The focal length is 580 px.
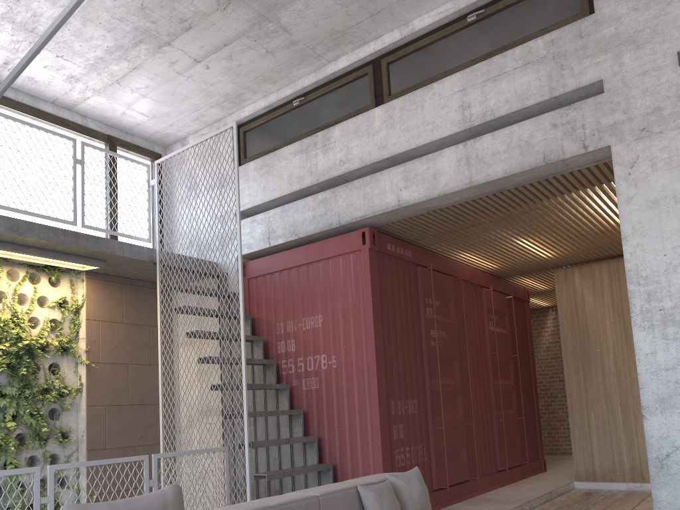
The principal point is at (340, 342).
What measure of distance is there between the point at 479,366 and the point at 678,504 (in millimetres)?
4025

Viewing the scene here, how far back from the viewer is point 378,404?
19.5 ft

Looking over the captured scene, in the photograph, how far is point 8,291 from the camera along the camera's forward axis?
248 inches

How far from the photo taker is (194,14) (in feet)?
18.3

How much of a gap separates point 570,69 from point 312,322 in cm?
348

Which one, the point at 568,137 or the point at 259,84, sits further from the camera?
the point at 259,84

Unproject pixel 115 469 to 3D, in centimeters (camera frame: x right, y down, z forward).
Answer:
(-264, 149, 685)

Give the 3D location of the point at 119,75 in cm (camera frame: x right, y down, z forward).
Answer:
(-245, -297, 647)

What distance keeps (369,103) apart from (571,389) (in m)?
4.97

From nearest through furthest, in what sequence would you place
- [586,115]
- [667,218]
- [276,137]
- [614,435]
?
[667,218]
[586,115]
[276,137]
[614,435]

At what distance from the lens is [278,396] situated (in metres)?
6.65

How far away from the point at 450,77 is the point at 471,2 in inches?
27.0

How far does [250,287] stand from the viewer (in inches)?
283

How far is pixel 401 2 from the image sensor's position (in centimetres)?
558

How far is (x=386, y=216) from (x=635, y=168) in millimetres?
2361

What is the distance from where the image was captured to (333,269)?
6418 millimetres

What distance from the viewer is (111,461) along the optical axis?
4.63 metres

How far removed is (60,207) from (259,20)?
3195 millimetres

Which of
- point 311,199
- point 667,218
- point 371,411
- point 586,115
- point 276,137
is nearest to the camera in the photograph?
point 667,218

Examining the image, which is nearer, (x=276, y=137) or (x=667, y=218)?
(x=667, y=218)

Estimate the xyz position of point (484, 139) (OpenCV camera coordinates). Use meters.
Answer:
(1.31, -1.85, 5.29)

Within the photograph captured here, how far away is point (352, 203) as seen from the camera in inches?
242

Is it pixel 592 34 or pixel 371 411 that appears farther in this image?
pixel 371 411
